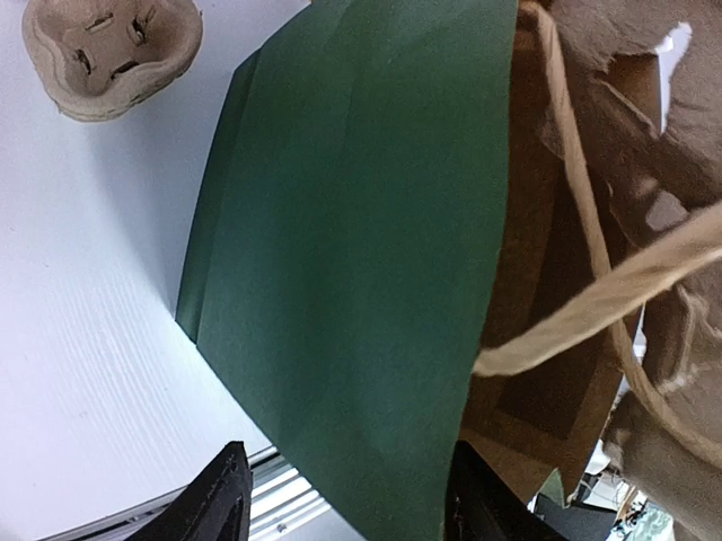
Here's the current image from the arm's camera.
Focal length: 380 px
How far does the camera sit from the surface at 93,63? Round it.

roughly 19 centimetres

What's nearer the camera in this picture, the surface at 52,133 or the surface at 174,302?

the surface at 52,133

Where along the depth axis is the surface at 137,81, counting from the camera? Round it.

roughly 18 centimetres

